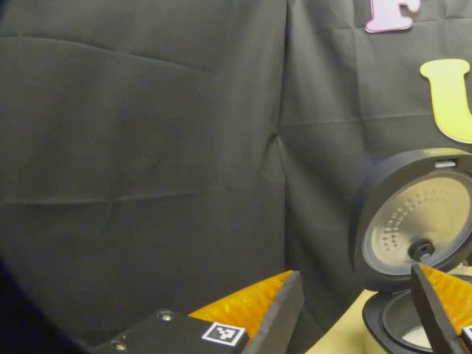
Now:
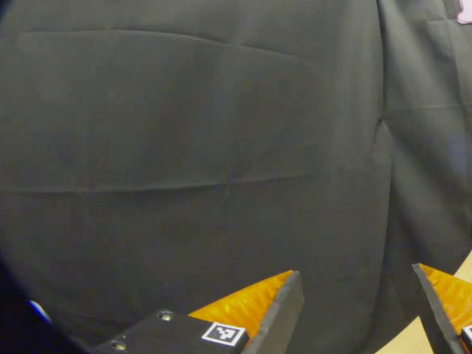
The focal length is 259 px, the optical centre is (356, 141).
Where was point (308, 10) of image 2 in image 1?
[206, 16]
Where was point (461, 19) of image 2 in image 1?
[369, 27]
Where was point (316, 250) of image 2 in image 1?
[209, 273]
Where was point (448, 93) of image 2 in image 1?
[347, 106]
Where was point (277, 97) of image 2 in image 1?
[159, 109]
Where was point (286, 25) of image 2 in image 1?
[180, 32]
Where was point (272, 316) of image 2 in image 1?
on the gripper
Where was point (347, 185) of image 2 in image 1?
[235, 204]
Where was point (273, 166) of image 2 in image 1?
[153, 184]
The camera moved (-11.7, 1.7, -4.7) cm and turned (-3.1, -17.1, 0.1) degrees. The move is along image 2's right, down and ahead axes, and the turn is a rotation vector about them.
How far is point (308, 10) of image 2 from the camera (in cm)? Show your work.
Match in image 1: (206, 16)
Lens distortion: too large to triangulate
Depth ≈ 83.0 cm
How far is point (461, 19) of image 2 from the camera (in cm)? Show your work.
Match in image 1: (369, 27)
Lens distortion: too large to triangulate
Depth ≈ 94.9 cm
